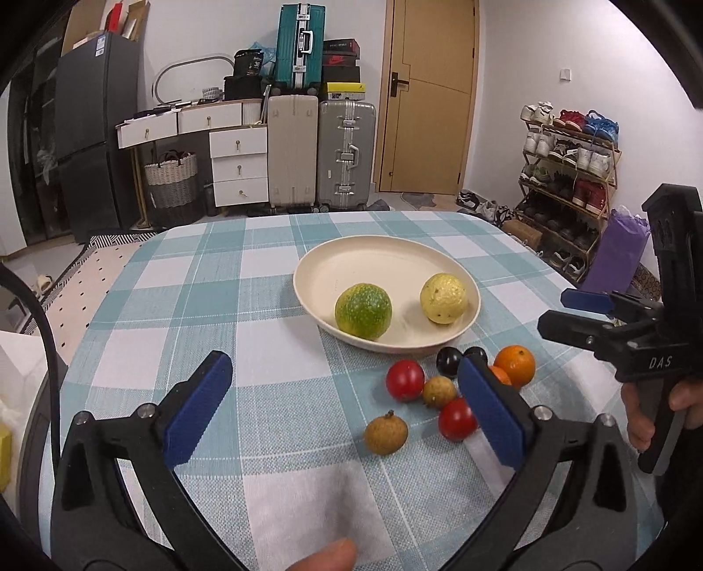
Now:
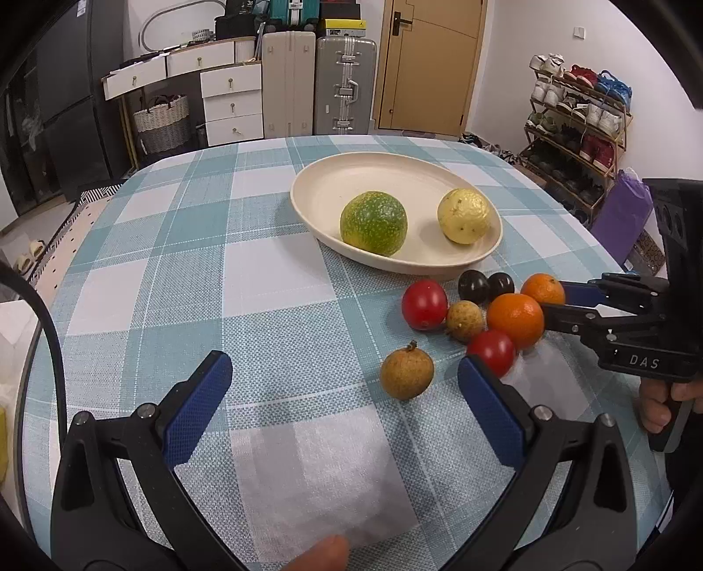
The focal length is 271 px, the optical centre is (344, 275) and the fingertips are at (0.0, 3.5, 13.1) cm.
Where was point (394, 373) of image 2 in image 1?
[374, 435]
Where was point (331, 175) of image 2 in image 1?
[329, 260]
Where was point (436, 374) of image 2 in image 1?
[411, 435]
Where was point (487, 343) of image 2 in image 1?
[457, 409]
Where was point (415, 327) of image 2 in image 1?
[397, 398]
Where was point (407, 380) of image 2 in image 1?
[383, 440]
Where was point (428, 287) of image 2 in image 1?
[408, 366]
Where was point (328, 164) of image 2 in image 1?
[327, 249]
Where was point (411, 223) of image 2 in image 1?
[396, 308]
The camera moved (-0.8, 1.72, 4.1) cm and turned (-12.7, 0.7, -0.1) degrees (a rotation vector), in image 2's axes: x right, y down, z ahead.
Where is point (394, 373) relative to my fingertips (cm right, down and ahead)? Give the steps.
Match in image 1: (374, 435)
Lens distortion: significant, but it mostly cancels in the depth
Without the rotation = (374, 435) rotated by (12.7, -0.7, 0.1) degrees = (368, 362)
Disparity in x = 368 - 394 = -26 px
Pixels from centre = 368 - 344 = 24 px
Depth = (focal length * move right - pixels from centre * move ahead) / disparity = (271 * (-0.8) - 24 * 4.1) / (-26) = (-216.8 - 98.4) / (-26) = -315.2 / (-26) = 12.1 cm
Right of the camera ≈ 2.4 cm
Down from the camera ≈ 4.6 cm
Offset = (right, down, depth) - fingertips = (2.4, 4.6, 12.1) - (0.0, 3.5, 13.1) = (2.4, 1.1, -1.0) cm
Between the fingers? maybe
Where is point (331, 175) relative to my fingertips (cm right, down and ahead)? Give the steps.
Match in image 1: (329, 260)
Lens distortion: too large to triangulate
Estimated depth ≈ 29.9 cm
Right of the camera ≈ -1.5 cm
Down from the camera ≈ -11.6 cm
Offset = (right, down, depth) - fingertips = (-1.5, -11.6, 29.9) - (0.0, 3.5, 13.1) = (-1.5, -15.1, 16.8) cm
Between the fingers? no
